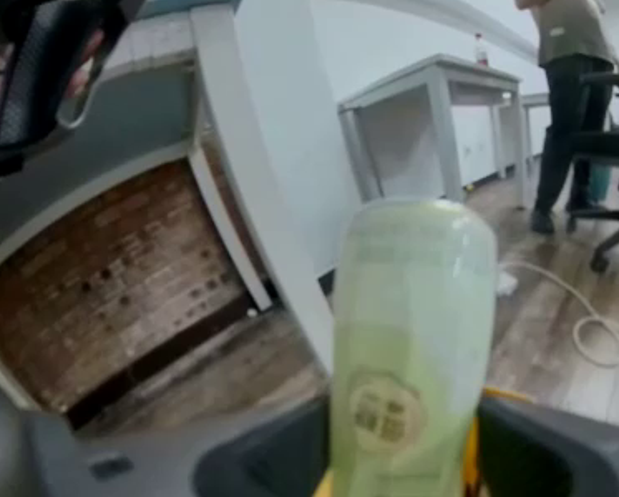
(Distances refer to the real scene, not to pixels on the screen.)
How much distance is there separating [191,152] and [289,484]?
102.1 cm

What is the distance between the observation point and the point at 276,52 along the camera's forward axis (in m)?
0.80

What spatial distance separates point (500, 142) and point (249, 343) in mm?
2594

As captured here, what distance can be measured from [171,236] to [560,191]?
1678mm

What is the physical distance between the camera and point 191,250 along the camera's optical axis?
1.02m

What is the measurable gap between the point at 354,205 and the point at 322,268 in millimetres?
298

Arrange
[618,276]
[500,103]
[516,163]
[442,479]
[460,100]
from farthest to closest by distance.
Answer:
[516,163] → [500,103] → [460,100] → [618,276] → [442,479]

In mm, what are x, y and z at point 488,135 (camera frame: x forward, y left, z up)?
(1801, -1541, 1099)

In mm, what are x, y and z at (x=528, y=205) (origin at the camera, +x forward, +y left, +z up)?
(1155, -1322, 313)

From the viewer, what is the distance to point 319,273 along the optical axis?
1040 mm

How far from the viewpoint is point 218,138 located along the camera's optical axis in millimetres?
285

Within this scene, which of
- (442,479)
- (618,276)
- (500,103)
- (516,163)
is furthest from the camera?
(516,163)

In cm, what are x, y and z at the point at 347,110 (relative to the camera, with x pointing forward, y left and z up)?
(109.6, -14.3, 63.7)

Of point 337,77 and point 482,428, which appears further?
point 337,77

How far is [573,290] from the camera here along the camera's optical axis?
465 mm

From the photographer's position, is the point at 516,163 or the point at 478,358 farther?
the point at 516,163

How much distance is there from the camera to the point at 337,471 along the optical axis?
8.9cm

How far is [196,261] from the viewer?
1034mm

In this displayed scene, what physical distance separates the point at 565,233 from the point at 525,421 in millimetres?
1271

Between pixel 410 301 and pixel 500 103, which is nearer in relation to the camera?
pixel 410 301

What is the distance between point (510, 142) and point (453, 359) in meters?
3.08

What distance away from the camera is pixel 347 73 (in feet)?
3.73

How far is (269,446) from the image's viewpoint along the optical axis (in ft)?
0.23
